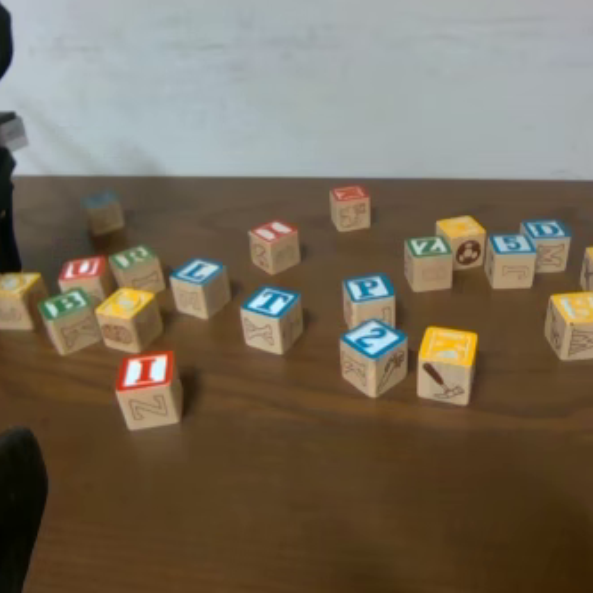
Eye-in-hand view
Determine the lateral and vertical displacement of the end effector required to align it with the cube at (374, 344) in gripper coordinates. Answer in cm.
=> right 2.4 and down 10.7
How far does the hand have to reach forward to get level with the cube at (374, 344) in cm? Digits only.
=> 21.6
